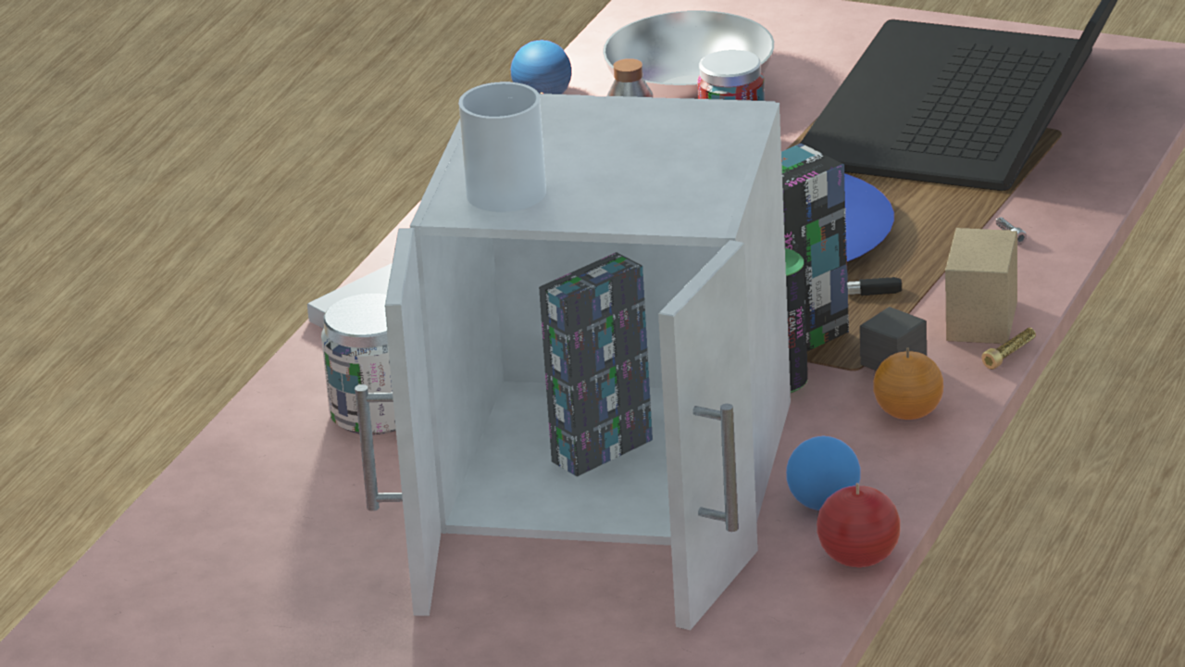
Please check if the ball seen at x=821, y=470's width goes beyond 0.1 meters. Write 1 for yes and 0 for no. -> 0
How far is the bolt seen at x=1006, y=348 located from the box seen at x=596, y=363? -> Taking depth into account, the bolt seen at x=1006, y=348 and the box seen at x=596, y=363 are 0.43 meters apart.
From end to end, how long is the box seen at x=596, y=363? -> Physically, the box seen at x=596, y=363 is about 0.19 meters in length.
